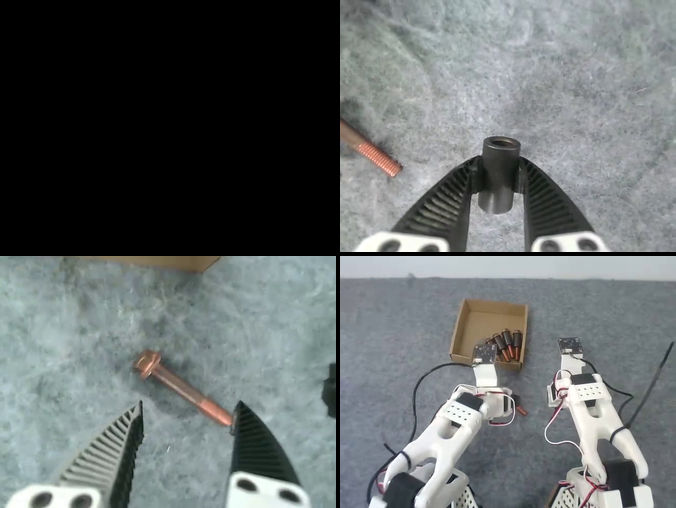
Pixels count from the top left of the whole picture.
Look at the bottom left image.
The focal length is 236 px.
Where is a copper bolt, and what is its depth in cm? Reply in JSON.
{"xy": [178, 387], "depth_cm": 13.3}
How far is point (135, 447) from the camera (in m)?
0.110
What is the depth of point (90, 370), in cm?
13.2
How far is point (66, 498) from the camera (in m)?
0.069
